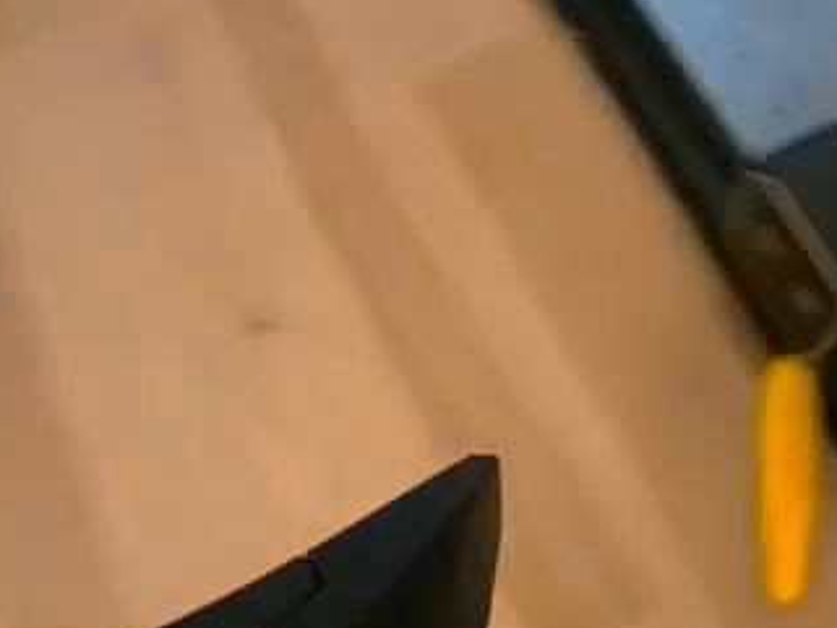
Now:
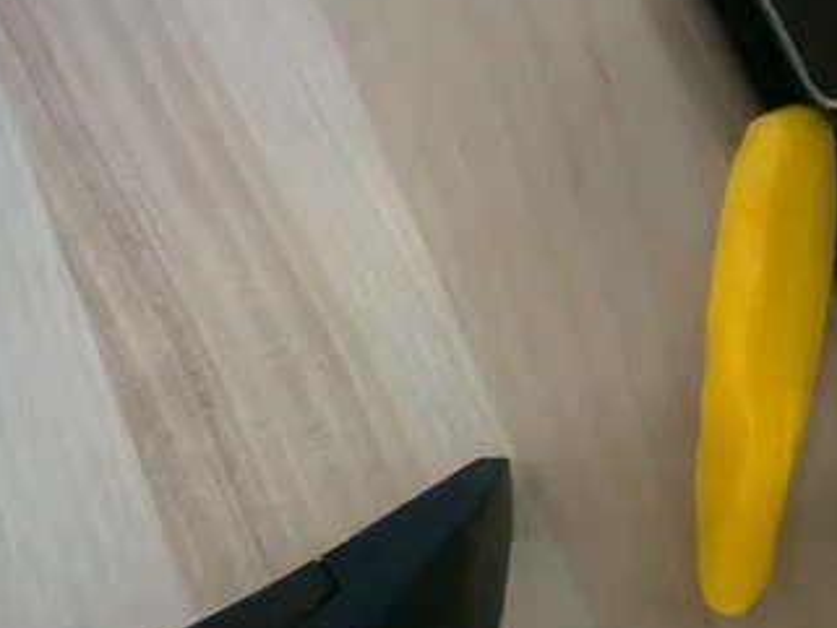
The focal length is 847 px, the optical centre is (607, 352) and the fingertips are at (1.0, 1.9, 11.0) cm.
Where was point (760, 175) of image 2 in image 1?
[779, 388]
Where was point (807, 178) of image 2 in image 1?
[808, 392]
